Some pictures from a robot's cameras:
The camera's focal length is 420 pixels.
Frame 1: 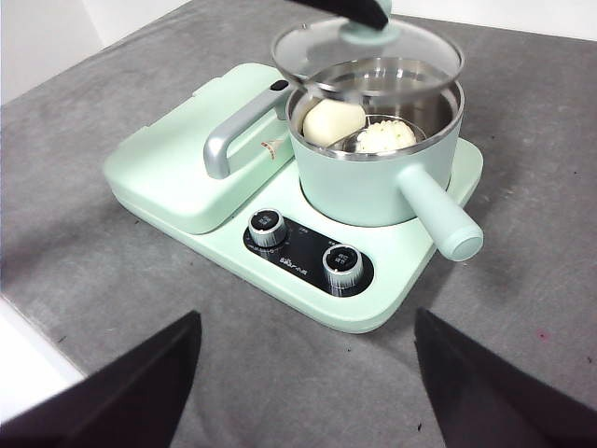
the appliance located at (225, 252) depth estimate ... 394 mm.
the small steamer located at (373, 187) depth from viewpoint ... 354 mm.
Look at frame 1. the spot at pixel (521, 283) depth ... 394 mm.
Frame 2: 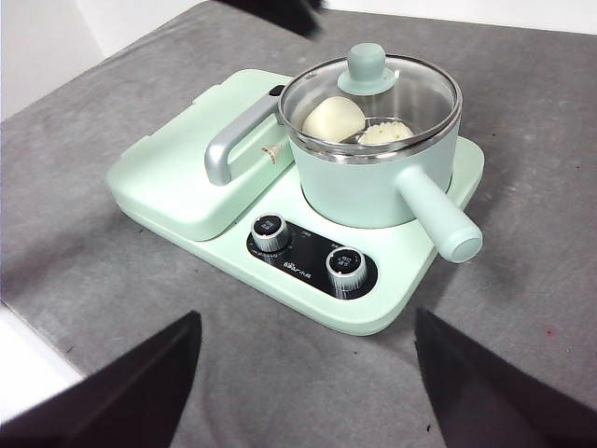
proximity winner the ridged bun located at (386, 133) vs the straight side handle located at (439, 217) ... The straight side handle.
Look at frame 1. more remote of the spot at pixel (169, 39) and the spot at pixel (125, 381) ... The spot at pixel (169, 39).
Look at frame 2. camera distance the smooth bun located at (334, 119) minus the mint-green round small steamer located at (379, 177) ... 56 mm.
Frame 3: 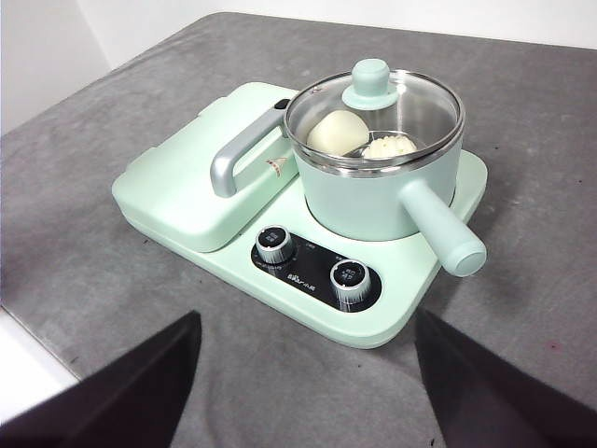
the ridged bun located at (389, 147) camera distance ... 389 mm.
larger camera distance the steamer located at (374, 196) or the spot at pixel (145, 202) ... The spot at pixel (145, 202).
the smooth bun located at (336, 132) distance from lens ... 405 mm.
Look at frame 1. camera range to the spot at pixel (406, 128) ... 389 mm.
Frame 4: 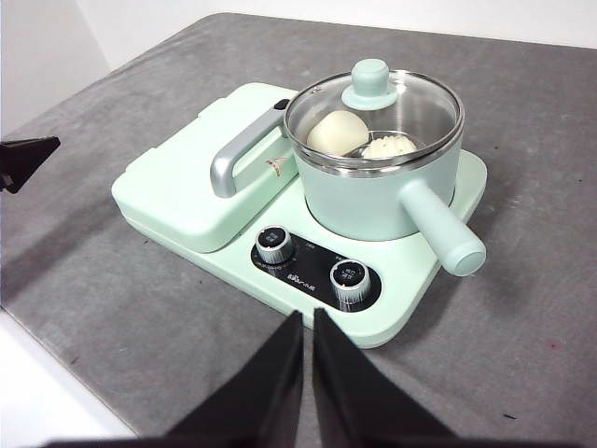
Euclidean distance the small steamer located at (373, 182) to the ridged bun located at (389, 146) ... 63 mm.
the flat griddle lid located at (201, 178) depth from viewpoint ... 446 mm.
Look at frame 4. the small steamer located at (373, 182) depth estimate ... 342 mm.
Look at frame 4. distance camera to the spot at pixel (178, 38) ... 975 mm.
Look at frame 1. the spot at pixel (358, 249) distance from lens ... 376 mm.
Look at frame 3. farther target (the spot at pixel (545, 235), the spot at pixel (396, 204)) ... The spot at pixel (545, 235).
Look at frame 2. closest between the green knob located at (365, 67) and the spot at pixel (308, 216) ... The green knob located at (365, 67).
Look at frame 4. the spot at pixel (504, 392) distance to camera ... 337 mm.
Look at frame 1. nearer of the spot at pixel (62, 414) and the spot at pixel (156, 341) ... The spot at pixel (62, 414).
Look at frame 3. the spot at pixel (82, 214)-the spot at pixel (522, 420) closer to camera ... The spot at pixel (522, 420).
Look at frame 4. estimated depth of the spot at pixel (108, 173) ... 640 mm.
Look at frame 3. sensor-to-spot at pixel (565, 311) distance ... 374 mm.
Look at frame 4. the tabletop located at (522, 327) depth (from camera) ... 371 mm.
